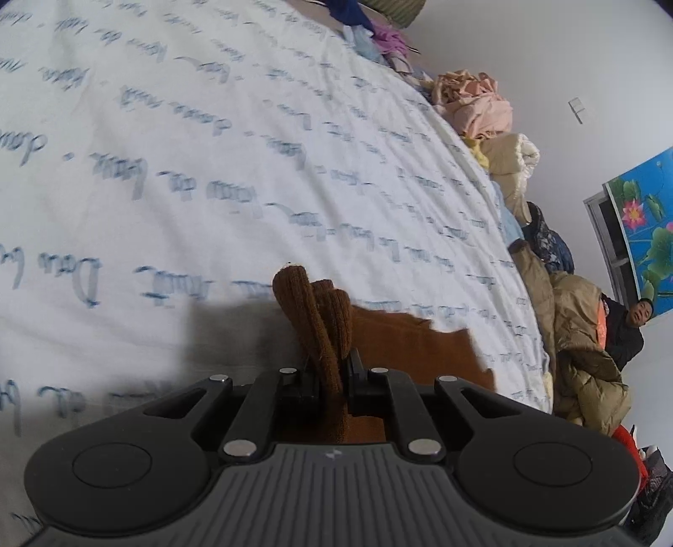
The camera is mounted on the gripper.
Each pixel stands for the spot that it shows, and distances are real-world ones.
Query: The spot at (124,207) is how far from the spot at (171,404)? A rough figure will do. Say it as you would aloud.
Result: Twelve centimetres.
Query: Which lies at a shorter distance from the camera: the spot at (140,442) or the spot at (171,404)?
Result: The spot at (140,442).
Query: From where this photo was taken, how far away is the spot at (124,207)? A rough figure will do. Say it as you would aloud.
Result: Fourteen centimetres.
